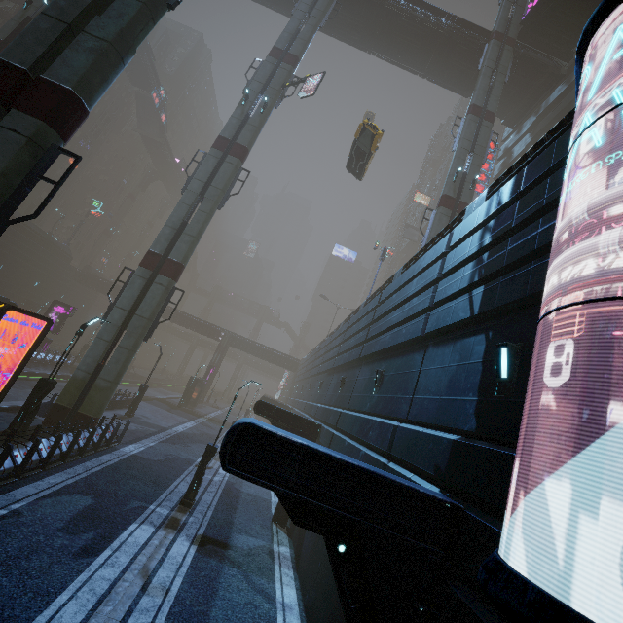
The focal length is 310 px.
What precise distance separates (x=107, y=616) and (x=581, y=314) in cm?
1042

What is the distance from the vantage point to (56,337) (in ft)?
172

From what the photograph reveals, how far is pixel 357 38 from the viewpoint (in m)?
32.1

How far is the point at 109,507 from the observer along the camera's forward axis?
10.6 meters

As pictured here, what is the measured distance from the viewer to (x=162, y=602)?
7500mm

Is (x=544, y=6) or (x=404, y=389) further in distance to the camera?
(x=544, y=6)

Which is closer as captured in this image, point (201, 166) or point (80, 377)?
point (80, 377)

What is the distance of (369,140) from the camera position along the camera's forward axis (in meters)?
20.2

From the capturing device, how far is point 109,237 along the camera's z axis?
201ft

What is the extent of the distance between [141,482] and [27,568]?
22.3 feet

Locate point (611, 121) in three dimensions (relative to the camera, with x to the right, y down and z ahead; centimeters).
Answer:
(473, -300, 490)

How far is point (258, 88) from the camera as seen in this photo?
2177cm

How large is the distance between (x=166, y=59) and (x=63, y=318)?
69.6 metres

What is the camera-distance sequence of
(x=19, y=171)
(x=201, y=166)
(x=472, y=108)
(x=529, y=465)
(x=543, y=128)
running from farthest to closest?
(x=543, y=128)
(x=472, y=108)
(x=201, y=166)
(x=19, y=171)
(x=529, y=465)

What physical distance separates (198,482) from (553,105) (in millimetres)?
43928

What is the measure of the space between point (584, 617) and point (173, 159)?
7207cm

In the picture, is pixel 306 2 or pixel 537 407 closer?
pixel 537 407

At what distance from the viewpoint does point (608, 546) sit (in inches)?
109

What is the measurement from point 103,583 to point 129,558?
4.19 feet

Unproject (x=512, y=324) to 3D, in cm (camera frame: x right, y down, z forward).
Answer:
(355, 23, 551)

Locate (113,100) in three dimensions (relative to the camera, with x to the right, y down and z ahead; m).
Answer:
(-35.49, -37.76, 55.81)

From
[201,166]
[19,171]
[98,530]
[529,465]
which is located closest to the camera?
[529,465]

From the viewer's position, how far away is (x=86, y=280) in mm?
50125
